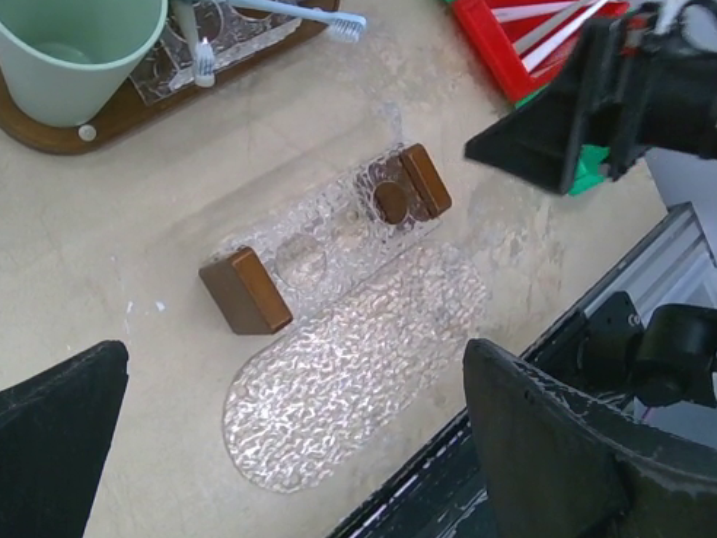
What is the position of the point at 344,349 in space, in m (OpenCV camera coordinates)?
(-0.013, 0.069, 0.490)

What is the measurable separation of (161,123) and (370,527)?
0.37 m

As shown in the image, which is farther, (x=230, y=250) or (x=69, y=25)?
(x=230, y=250)

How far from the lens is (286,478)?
45.1 centimetres

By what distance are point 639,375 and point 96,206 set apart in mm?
498

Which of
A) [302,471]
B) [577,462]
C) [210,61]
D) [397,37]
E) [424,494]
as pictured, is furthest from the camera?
[397,37]

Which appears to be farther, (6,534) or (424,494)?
(424,494)

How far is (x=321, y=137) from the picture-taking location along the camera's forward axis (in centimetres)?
50.0

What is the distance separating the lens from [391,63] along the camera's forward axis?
0.55m

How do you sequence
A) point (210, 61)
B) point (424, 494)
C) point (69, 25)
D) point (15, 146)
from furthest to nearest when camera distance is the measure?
point (424, 494)
point (15, 146)
point (69, 25)
point (210, 61)

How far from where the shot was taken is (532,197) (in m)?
0.63

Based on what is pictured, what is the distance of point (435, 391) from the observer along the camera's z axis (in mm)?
537

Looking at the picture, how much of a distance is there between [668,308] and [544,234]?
14.4 cm

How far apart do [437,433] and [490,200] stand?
24.2 cm

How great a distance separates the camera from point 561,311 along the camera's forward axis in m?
0.64

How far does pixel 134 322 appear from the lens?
0.40 m

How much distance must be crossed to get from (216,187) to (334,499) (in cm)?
27.3

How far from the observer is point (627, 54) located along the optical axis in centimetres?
32.2

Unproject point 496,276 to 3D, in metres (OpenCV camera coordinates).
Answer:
(0.141, 0.007, 0.593)

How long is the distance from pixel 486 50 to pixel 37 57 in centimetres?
45.0

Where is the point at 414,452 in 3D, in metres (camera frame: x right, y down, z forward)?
(0.050, 0.166, 0.518)

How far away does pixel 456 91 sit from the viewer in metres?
0.59

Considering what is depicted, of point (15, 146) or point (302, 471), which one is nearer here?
point (15, 146)
